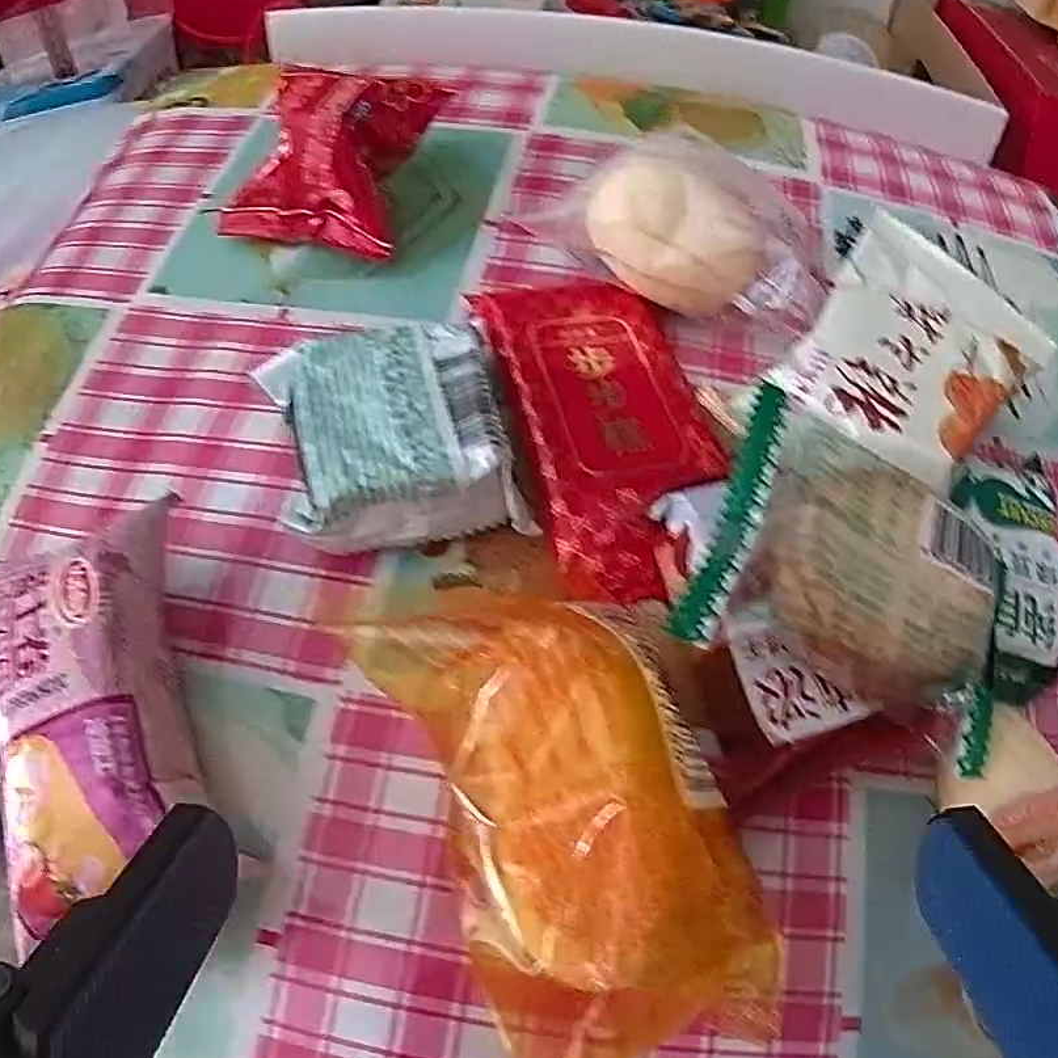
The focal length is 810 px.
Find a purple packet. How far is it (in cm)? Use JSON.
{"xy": [84, 691], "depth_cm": 14.5}
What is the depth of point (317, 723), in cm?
18.5
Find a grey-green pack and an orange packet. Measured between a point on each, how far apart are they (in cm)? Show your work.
Grey-green pack: pixel (390, 435), depth ≈ 19.7 cm
Orange packet: pixel (587, 808), depth ≈ 13.2 cm
Difference across the image ≈ 8.9 cm
Depth difference = 19.7 − 13.2 = 6.5 cm
Distance = √(difference across the image² + depth difference²) = √(8.9² + 6.5²) = 11.0 cm
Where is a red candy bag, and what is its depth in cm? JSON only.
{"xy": [332, 159], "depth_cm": 24.1}
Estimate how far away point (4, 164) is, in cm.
32.3
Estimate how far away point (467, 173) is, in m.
0.296
